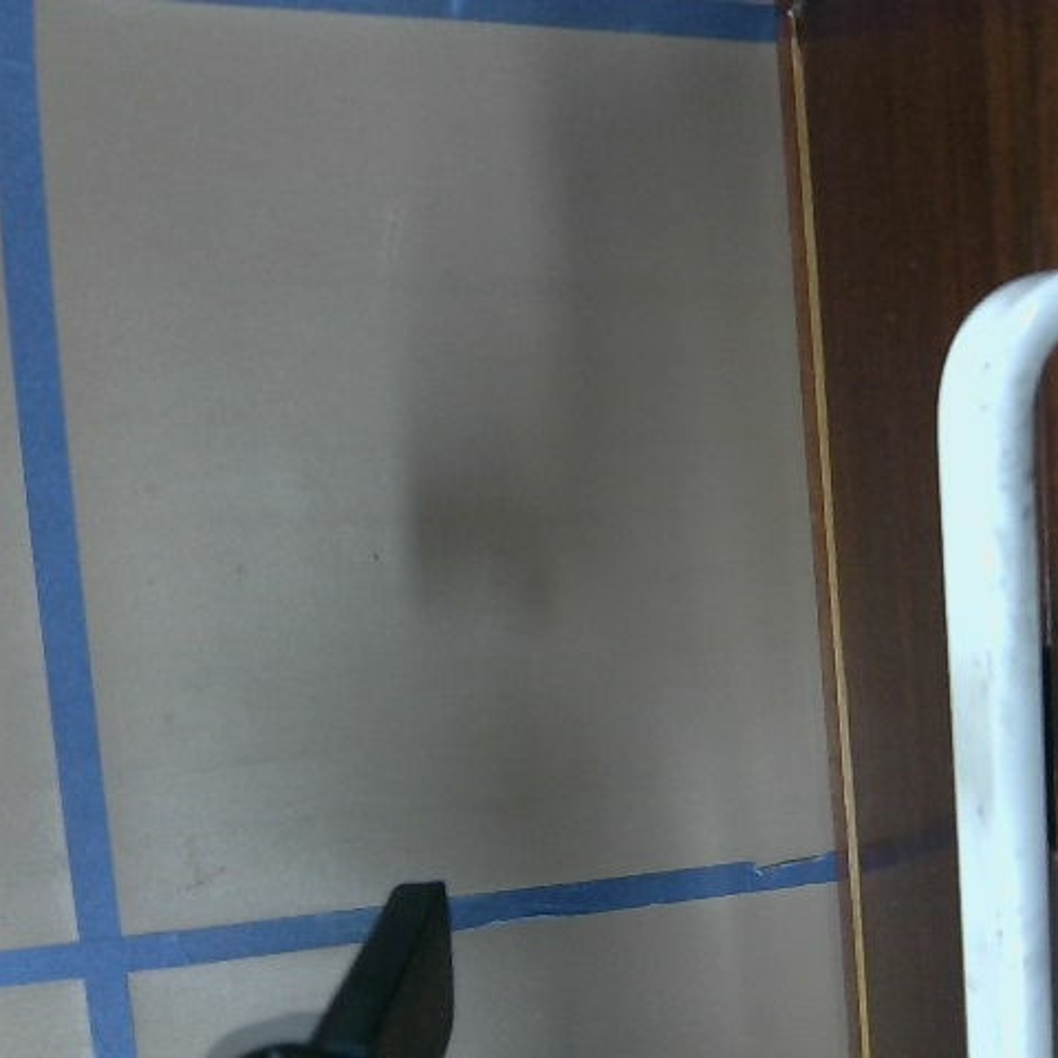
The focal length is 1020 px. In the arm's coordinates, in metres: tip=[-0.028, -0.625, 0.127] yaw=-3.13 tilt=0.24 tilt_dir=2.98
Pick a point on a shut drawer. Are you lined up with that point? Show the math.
Shut drawer: pixel (913, 441)
Where the gripper would land: (608, 668)
Gap right in the image: about 0.062 m
Gap up in the image: about 0.066 m
Image right, in the arm's axes = (cos(yaw), sin(yaw)) = (cos(-3.13), sin(-3.13)) = (-1.000, -0.012)
Image up, in the arm's axes = (-sin(yaw), cos(yaw)) = (0.012, -1.000)
Move = gap right * image right + gap up * image up = 0.062 * (-1.000, -0.012) + 0.066 * (0.012, -1.000) = (-0.061, -0.067) m
Goal = tip + move = (-0.028, -0.625) + (-0.061, -0.067) = (-0.089, -0.692) m
Distance to move = sqrt((-0.061)^2 + (-0.067)^2) = 0.091 m
Lined up (within 0.02 m)? 0.091 >= 0.02, so no
